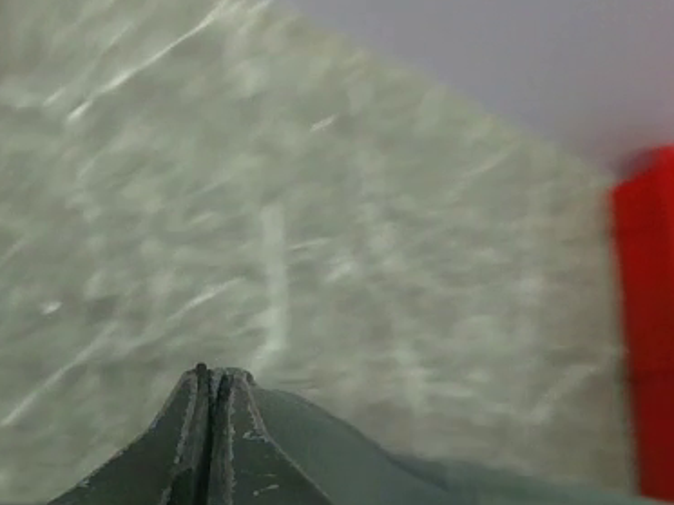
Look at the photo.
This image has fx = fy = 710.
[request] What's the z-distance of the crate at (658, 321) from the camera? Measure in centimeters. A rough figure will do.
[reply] 67
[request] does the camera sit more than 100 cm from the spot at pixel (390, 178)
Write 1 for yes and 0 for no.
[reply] 0
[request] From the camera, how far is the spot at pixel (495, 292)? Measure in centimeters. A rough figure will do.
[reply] 61
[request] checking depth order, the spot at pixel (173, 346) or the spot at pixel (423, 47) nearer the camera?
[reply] spot at pixel (173, 346)
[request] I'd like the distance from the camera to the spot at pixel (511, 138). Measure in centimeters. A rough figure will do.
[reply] 69
